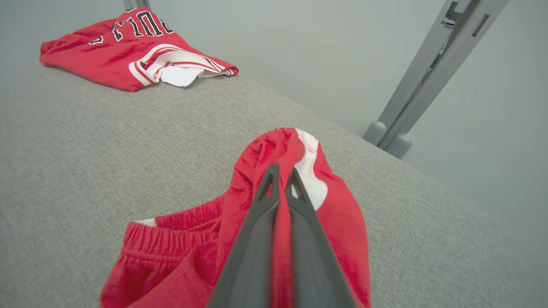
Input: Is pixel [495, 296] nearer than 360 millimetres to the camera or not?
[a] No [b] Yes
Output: b
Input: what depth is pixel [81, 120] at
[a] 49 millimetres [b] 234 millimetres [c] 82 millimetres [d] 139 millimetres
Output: b
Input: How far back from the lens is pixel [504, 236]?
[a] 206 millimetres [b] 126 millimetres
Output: a
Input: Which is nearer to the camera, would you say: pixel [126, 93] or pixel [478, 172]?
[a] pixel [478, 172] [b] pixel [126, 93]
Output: b
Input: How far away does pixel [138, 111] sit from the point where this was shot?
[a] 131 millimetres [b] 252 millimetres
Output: b
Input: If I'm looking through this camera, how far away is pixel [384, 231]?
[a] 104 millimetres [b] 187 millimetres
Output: b
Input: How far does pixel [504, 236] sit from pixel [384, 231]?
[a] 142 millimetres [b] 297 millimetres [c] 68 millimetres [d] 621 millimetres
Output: a
